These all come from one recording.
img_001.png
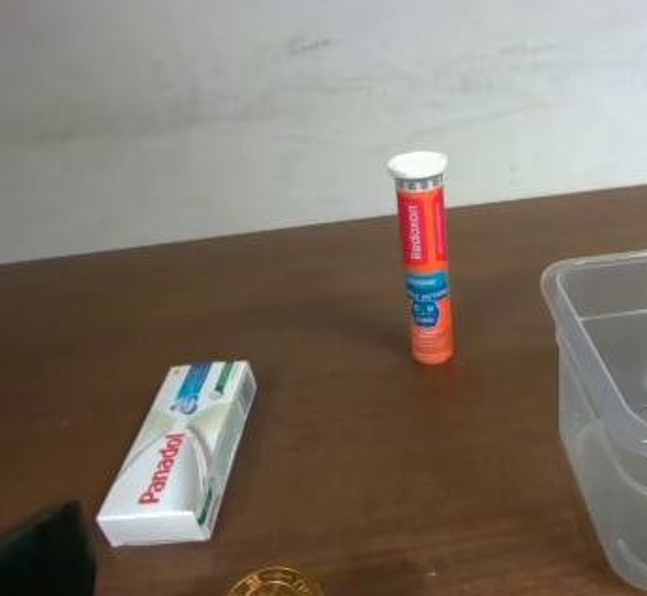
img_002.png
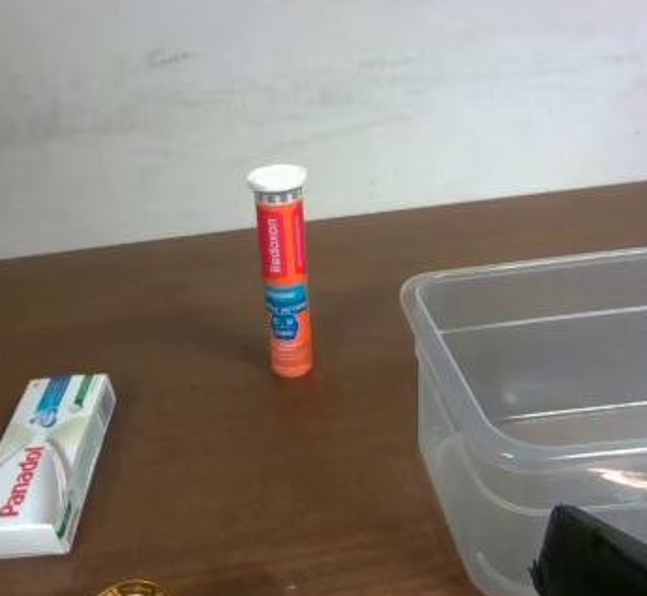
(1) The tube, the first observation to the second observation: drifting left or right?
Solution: Left
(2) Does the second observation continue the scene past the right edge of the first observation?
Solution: Yes
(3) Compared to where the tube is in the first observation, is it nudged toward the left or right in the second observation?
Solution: Left
